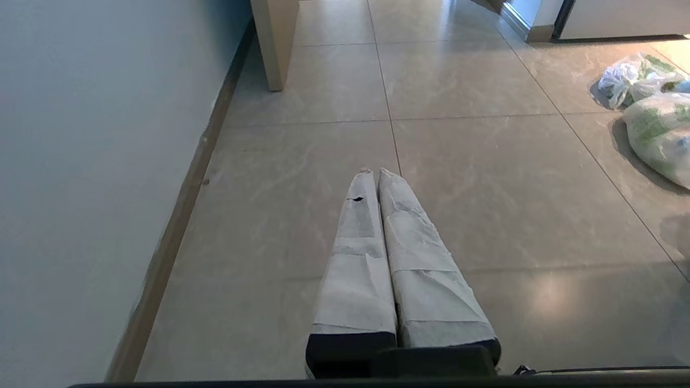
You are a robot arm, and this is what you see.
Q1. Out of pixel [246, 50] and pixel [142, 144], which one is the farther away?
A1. Pixel [246, 50]

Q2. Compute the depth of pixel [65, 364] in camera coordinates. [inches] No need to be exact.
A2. 20 in

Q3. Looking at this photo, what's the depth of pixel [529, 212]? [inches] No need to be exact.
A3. 36 in

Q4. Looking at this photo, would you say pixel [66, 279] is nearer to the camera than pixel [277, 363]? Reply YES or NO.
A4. YES

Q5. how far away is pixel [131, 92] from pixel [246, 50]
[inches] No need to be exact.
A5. 38 in

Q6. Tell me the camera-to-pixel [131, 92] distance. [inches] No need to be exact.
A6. 28 in

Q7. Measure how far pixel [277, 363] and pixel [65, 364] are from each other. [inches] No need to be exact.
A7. 13 in

